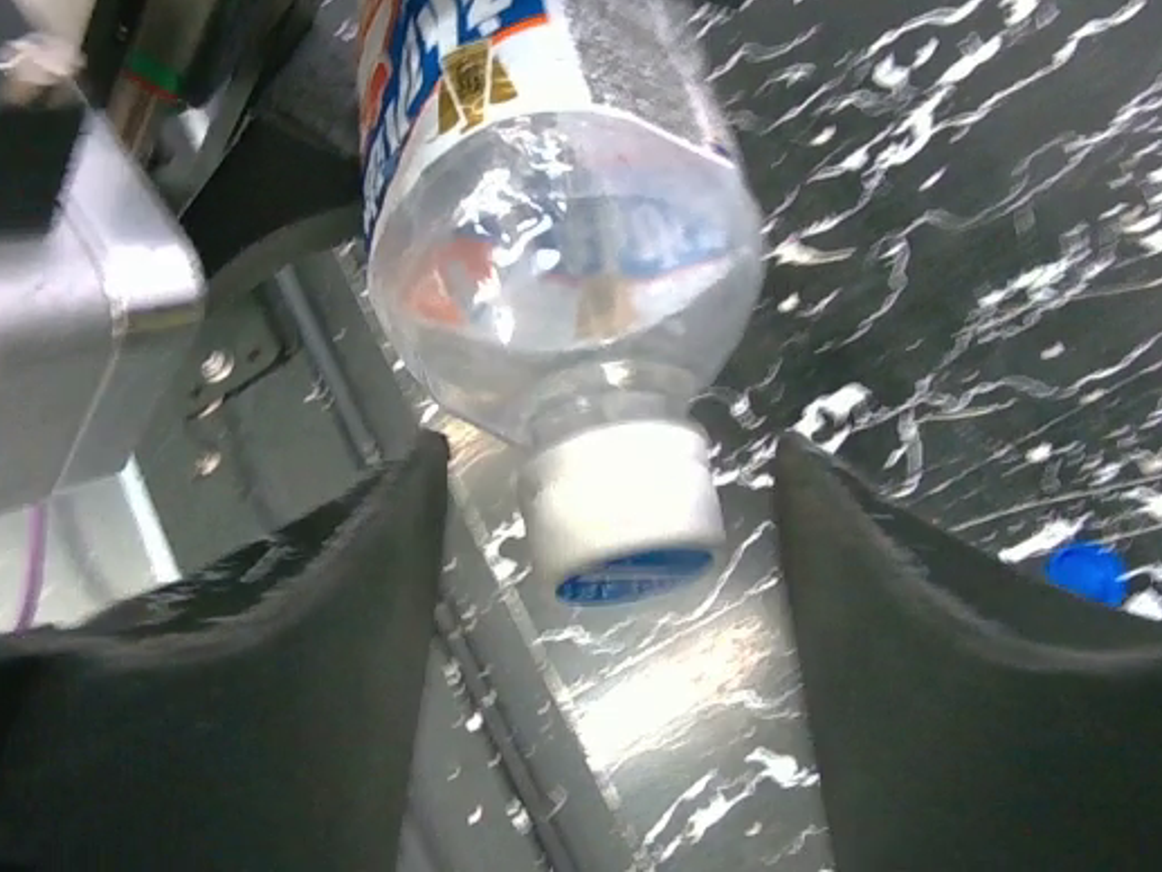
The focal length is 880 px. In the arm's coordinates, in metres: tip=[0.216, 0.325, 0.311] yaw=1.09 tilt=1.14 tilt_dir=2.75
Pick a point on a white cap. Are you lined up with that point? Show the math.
White cap: at (621, 506)
Where the gripper would land, going straight down: (616, 456)
Gap right in the image: about 0.005 m
Gap up in the image: about -0.010 m
Image right, in the arm's axes = (cos(yaw), sin(yaw)) = (cos(1.09), sin(1.09)) = (0.462, 0.887)
Image up, in the arm's axes = (-sin(yaw), cos(yaw)) = (-0.887, 0.462)
Move = gap right * image right + gap up * image up = 0.005 * (0.462, 0.887) + (-0.010) * (-0.887, 0.462) = (0.011, 0.000) m
New position = tip + move = (0.216, 0.325) + (0.011, 0.000) = (0.227, 0.325) m
Distance to move = sqrt(0.011^2 + 0.000^2) = 0.011 m
Lined up (within 0.02 m)? 0.011 < 0.02, so yes
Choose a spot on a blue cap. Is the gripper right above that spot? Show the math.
Blue cap: at (1091, 569)
Where the gripper would land, going straight down: (616, 456)
Gap right in the image: about 0.154 m
Gap up in the image: about -0.018 m
Image right, in the arm's axes = (cos(yaw), sin(yaw)) = (cos(1.09), sin(1.09)) = (0.462, 0.887)
Image up, in the arm's axes = (-sin(yaw), cos(yaw)) = (-0.887, 0.462)
Move = gap right * image right + gap up * image up = 0.154 * (0.462, 0.887) + (-0.018) * (-0.887, 0.462) = (0.087, 0.128) m
New position = tip + move = (0.216, 0.325) + (0.087, 0.128) = (0.303, 0.453) m
Distance to move = sqrt(0.087^2 + 0.128^2) = 0.155 m
Lined up (within 0.02 m)? 0.155 >= 0.02, so no
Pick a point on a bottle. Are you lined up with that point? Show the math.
Bottle: at (565, 225)
Where the gripper would land, going straight down: (616, 456)
Gap right in the image: about 0.000 m
Gap up in the image: about 0.029 m
Image right, in the arm's axes = (cos(yaw), sin(yaw)) = (cos(1.09), sin(1.09)) = (0.462, 0.887)
Image up, in the arm's axes = (-sin(yaw), cos(yaw)) = (-0.887, 0.462)
Move = gap right * image right + gap up * image up = 0.000 * (0.462, 0.887) + 0.029 * (-0.887, 0.462) = (-0.026, 0.013) m
New position = tip + move = (0.216, 0.325) + (-0.026, 0.013) = (0.190, 0.338) m
Distance to move = sqrt((-0.026)^2 + 0.013^2) = 0.029 m
Lined up (within 0.02 m)? 0.029 >= 0.02, so no
